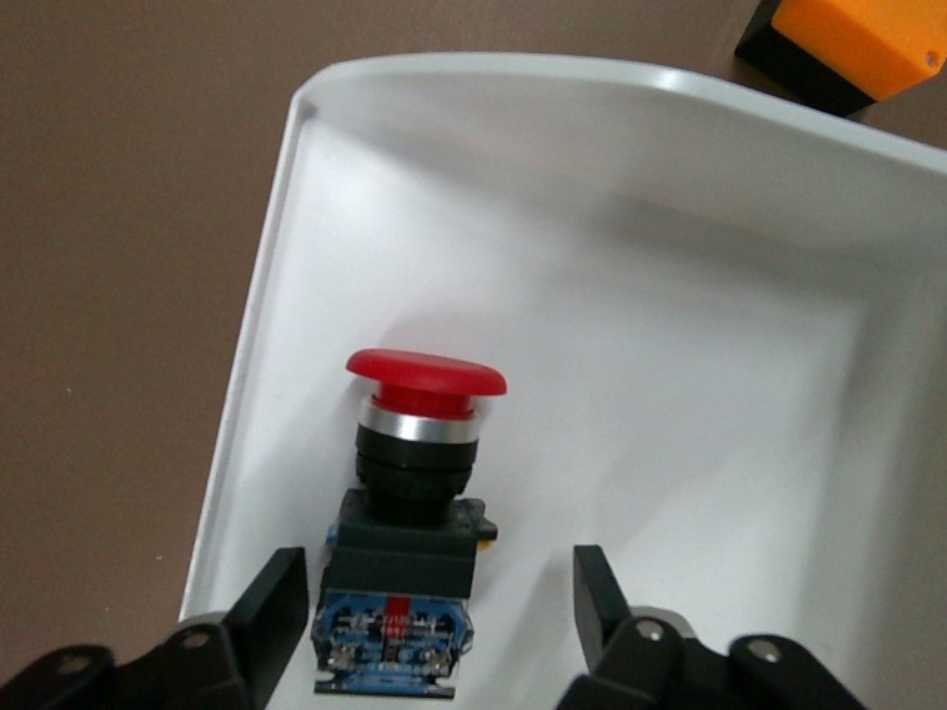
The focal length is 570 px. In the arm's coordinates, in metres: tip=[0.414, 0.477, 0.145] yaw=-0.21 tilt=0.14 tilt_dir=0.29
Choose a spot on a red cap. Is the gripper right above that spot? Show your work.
Red cap: at (422, 385)
Where the gripper would land: (439, 565)
Gap right in the picture ≈ -0.006 m
Gap up in the picture ≈ 0.055 m
Picture right, in the arm's axes = (cos(yaw), sin(yaw)) = (cos(-0.21), sin(-0.21)) = (0.978, -0.208)
Picture up, in the arm's axes = (-sin(yaw), cos(yaw)) = (0.208, 0.978)
Move = gap right · picture right + gap up · picture up = -0.006 · (0.978, -0.208) + 0.055 · (0.208, 0.978) = (0.006, 0.055) m
Goal = tip + move = (0.414, 0.477) + (0.006, 0.055) = (0.420, 0.532) m
Distance to move = √(0.006² + 0.055²) = 0.055 m
Lined up (within 0.02 m)? 0.055 ≥ 0.02, so no
